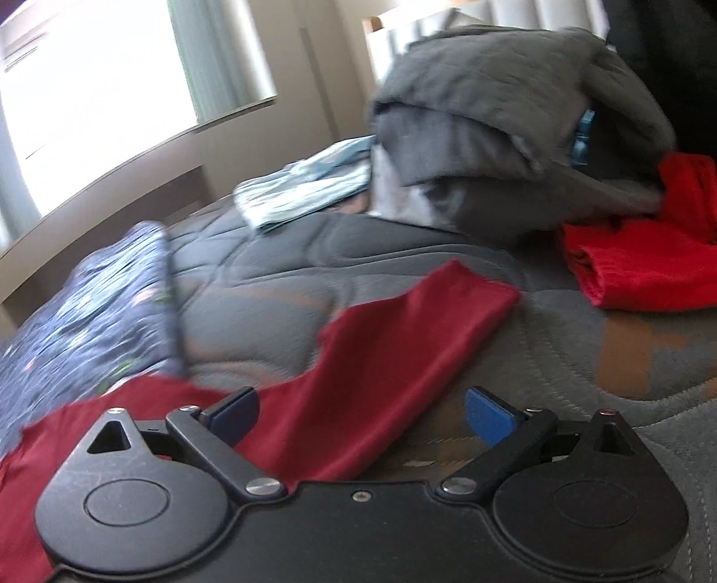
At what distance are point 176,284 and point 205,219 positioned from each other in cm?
48.4

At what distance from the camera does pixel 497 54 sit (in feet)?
0.777

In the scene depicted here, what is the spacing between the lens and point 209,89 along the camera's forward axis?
1580 millimetres

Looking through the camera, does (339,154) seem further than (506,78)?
Yes

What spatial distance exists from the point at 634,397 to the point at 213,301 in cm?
47.2

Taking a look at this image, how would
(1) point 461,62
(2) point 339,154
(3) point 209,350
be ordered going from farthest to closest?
(2) point 339,154
(3) point 209,350
(1) point 461,62

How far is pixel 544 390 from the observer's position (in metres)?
0.189

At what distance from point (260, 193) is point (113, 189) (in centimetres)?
101.3

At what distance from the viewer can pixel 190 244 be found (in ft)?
2.399

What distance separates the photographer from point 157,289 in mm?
425

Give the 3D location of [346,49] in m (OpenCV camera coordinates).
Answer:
(-0.102, -1.506, 1.522)

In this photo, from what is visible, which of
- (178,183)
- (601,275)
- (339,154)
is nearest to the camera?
(601,275)

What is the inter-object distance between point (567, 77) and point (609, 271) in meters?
0.195

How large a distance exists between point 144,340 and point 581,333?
1.391 feet

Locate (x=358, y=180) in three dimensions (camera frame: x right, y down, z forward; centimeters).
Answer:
(-1.2, -27.3, 68.6)

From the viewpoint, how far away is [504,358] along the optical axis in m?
0.220

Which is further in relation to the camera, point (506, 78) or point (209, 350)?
point (209, 350)

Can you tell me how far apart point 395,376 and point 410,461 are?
0.188 ft

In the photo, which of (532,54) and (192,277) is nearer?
(532,54)

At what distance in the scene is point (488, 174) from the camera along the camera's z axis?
264 millimetres

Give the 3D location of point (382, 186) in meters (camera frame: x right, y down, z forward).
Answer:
(0.027, -0.177, 0.465)

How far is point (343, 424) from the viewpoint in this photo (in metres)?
0.193

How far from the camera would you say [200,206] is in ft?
5.170
